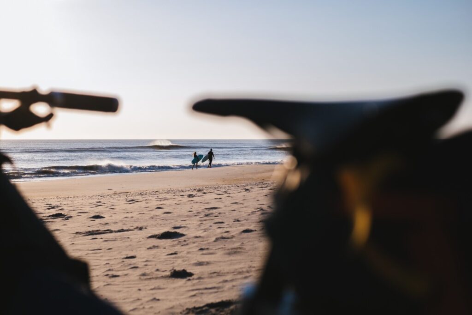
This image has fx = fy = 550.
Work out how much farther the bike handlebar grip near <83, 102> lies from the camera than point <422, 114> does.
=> 17.6 cm
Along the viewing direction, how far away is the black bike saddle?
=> 61.9 cm
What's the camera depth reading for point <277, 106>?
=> 65.3 cm
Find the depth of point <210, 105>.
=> 66.5 cm
